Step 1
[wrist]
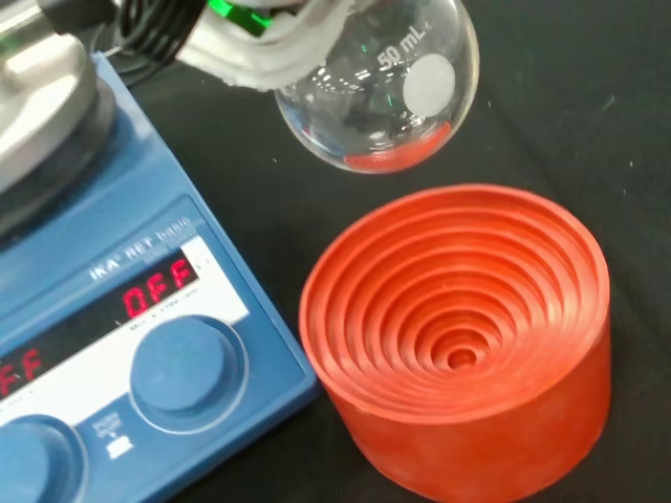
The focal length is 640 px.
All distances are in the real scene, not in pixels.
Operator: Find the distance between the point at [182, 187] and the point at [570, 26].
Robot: Somewhere around 24.9 cm.
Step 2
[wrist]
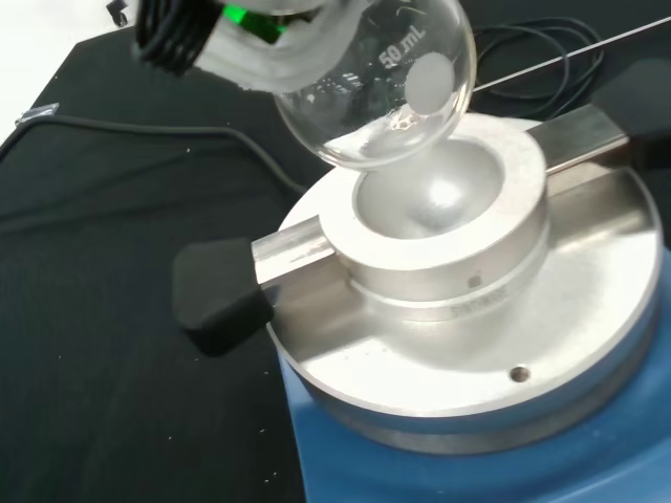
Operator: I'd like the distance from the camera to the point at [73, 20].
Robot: That's 250.8 cm.
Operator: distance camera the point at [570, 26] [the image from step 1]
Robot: About 37.3 cm.
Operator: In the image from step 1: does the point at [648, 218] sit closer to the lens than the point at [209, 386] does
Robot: Nope.
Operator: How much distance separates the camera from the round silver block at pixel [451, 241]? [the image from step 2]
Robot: The depth is 20.1 cm.
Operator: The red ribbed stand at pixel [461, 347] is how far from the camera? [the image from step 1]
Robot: Estimated at 23.4 cm.
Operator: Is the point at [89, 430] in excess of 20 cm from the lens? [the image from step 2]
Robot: Yep.
